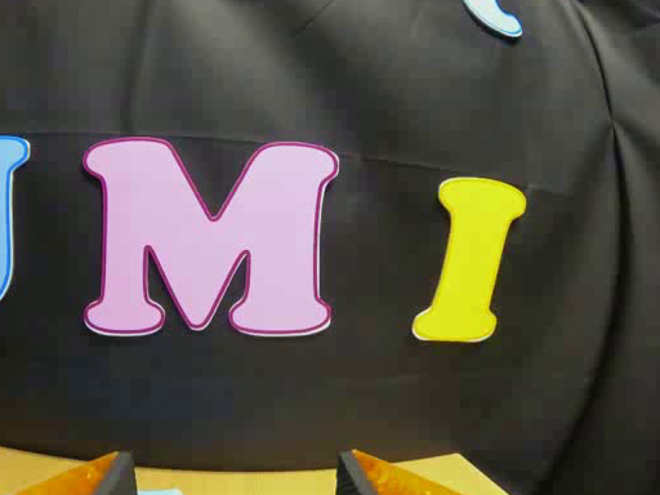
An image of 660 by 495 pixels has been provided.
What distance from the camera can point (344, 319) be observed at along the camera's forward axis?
0.613 meters

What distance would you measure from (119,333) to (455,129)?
634mm

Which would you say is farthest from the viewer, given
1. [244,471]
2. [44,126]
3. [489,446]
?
[489,446]

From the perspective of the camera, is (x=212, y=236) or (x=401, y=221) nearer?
(x=212, y=236)

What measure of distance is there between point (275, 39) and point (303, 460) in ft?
2.583

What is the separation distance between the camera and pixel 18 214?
1.508 feet

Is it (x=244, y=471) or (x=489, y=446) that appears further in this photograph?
(x=489, y=446)

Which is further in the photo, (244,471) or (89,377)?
(244,471)

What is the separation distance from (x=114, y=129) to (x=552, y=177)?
0.751 meters

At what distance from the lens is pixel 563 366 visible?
75.4cm

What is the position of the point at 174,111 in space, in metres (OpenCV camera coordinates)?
(-0.206, -0.220, 0.522)

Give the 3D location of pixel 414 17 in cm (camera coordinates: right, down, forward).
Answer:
(17.4, -45.5, 62.2)

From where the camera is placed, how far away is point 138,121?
50.8 centimetres

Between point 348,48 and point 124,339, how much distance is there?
60.8 centimetres

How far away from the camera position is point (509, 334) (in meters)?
0.703

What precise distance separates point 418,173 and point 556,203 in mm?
311

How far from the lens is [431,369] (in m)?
0.667

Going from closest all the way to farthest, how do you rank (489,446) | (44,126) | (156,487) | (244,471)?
(44,126) → (156,487) → (244,471) → (489,446)

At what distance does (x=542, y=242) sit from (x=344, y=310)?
15.93 inches

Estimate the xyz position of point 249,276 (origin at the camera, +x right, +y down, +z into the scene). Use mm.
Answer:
(-111, 45, 564)

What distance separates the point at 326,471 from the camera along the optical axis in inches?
25.82

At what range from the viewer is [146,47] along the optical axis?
1.648 feet

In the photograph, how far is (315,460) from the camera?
647mm
